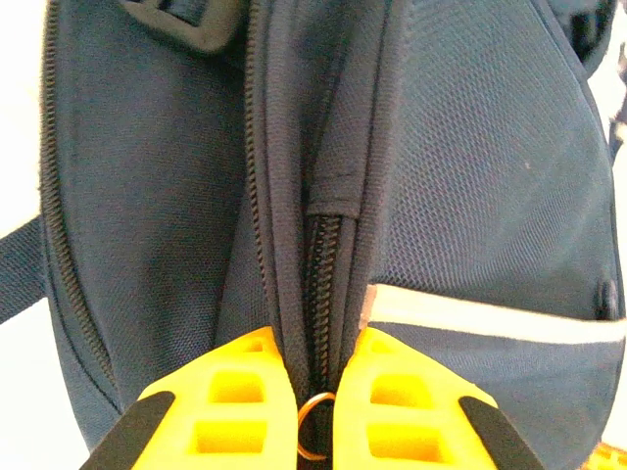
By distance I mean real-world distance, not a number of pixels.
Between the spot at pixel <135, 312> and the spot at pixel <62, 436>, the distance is 81 millimeters.
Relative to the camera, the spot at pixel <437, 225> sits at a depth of 106 millimeters.
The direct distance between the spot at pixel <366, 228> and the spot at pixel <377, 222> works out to 3 millimeters.
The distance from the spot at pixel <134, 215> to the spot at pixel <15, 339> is 71 millimeters.
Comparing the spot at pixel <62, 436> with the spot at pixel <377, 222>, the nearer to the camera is the spot at pixel <377, 222>.
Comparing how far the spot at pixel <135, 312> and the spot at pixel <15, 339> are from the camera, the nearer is the spot at pixel <135, 312>.
